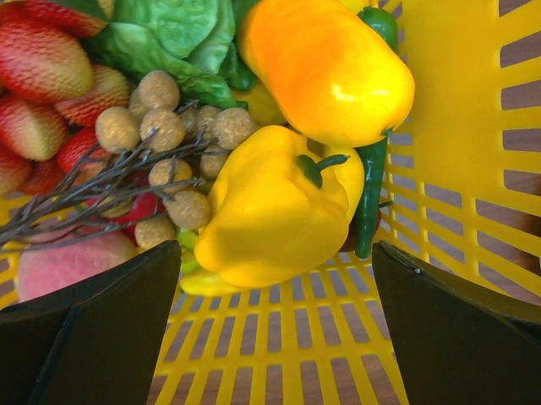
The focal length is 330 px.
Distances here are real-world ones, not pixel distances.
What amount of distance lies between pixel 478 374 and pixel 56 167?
240mm

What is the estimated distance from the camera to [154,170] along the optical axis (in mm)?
185

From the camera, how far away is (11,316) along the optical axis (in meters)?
0.064

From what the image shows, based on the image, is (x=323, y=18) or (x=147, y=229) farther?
(x=147, y=229)

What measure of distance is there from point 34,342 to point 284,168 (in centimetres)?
12.1

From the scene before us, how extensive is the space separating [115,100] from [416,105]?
17.3 cm

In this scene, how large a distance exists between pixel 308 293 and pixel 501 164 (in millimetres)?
142

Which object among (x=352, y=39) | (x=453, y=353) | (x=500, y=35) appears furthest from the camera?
(x=352, y=39)

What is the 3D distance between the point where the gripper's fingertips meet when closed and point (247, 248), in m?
0.031

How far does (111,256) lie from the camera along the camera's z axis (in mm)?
212

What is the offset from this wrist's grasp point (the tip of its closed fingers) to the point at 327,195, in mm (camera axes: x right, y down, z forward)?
(29, -25, 33)

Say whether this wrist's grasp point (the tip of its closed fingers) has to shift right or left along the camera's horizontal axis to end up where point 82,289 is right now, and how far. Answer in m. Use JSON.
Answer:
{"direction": "left", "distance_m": 0.051}

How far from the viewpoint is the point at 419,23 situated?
0.580 feet

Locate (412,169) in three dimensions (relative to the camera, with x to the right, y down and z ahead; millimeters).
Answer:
(86, -25, 211)

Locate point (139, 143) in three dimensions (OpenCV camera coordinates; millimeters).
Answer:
(-75, -35, 180)

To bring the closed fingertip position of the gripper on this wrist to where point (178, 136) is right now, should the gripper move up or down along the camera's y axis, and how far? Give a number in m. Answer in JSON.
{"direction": "up", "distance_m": 0.057}

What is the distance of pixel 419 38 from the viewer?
179mm

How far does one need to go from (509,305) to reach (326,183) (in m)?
0.119

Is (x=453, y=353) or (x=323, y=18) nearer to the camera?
(x=453, y=353)

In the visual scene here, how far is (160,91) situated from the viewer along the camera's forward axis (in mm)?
176

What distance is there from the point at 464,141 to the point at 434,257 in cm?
7.7

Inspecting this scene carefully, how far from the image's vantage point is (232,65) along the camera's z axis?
204 mm

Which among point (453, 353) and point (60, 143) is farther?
point (60, 143)

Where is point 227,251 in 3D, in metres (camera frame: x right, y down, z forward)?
(-0.026, 0.023, 0.178)

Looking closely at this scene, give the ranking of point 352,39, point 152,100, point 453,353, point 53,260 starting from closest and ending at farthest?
point 453,353 < point 352,39 < point 152,100 < point 53,260

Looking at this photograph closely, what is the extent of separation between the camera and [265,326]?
0.203 metres

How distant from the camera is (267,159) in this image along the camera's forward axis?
6.52 inches
